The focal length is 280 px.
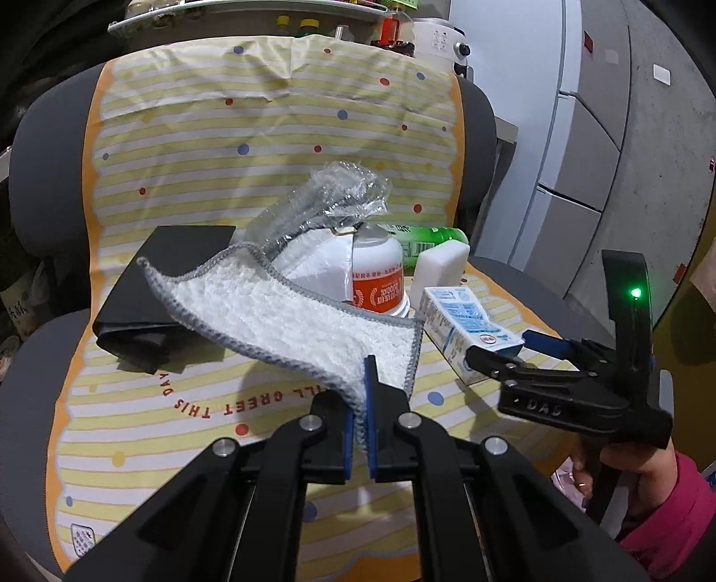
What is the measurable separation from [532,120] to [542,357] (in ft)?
1.98

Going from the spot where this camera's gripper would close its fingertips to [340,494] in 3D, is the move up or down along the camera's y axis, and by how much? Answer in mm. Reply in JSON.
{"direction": "down", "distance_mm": 86}

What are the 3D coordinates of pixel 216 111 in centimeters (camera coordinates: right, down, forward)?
(-17.4, -23.5, 24.7)

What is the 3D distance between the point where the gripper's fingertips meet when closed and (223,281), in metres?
0.09

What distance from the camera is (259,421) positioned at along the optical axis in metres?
0.17

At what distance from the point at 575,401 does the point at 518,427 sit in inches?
4.23

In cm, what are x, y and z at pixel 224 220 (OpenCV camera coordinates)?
(-17.0, -10.4, 31.3)

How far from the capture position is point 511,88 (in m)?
0.49

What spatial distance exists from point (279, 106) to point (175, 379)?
0.33 m

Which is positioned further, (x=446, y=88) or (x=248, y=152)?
(x=446, y=88)

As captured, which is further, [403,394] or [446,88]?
[446,88]

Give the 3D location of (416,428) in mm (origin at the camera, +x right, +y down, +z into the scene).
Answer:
(17, 37, 73)

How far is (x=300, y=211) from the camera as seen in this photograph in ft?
0.88

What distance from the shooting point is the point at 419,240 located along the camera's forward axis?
1.209 ft

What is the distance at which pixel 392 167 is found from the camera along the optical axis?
14.49 inches

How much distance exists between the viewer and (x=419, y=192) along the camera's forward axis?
406mm

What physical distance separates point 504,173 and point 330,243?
0.65 metres

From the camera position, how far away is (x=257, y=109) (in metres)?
0.27

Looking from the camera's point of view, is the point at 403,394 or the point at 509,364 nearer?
the point at 403,394

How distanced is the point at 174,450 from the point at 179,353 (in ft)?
0.33

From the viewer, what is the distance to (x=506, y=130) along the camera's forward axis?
50.0 centimetres

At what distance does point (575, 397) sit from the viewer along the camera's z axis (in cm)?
10.6

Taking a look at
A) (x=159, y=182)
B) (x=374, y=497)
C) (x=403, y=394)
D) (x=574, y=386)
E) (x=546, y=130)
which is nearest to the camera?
(x=403, y=394)

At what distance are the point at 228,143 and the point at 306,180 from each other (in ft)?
0.37

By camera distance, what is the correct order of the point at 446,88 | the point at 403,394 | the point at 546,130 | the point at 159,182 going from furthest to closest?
the point at 546,130 > the point at 446,88 > the point at 159,182 > the point at 403,394

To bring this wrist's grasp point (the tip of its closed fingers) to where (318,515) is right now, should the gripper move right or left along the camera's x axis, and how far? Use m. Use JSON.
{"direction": "left", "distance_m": 0.023}

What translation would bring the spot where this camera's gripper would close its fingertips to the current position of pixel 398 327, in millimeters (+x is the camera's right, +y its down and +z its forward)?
(25, -19, 35)
